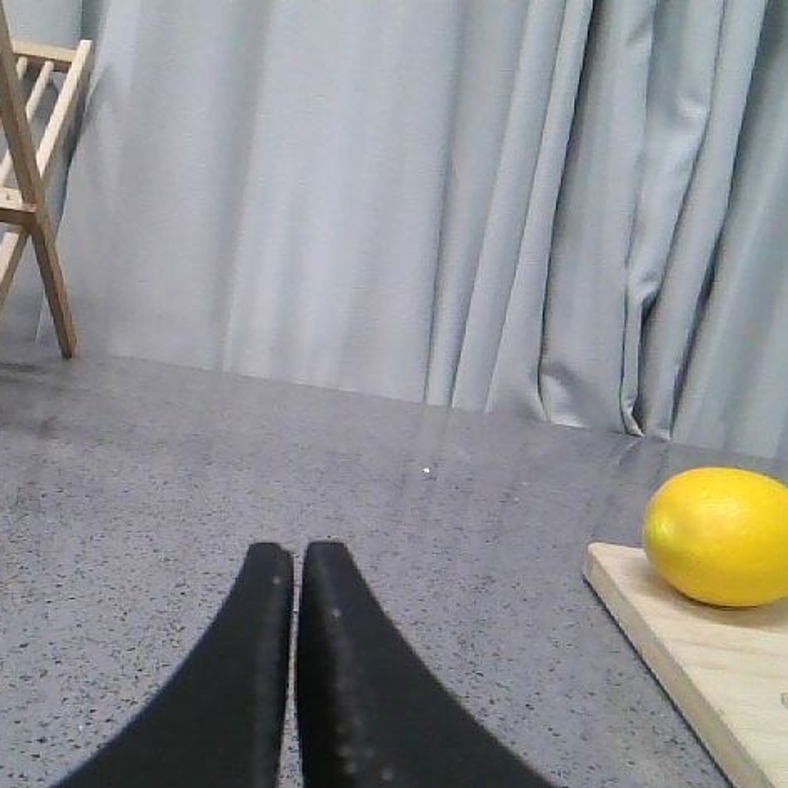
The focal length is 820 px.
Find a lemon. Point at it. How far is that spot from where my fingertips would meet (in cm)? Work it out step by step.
Where the fingertips would meet: pixel (297, 601), depth ≈ 11.6 cm
Lemon: pixel (730, 535), depth ≈ 36.9 cm
Ahead = object depth − fingertip depth = 36.9 − 11.6 = 25.3 cm
Right of the fingertips ≈ 19.2 cm
Down from the fingertips ≈ 4.2 cm
Total distance = √(ahead² + right² + down²) = √(25.3² + 19.2² + 4.2²) = 32.0 cm
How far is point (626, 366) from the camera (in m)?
0.76
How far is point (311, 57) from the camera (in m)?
0.75
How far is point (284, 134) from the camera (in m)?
0.77
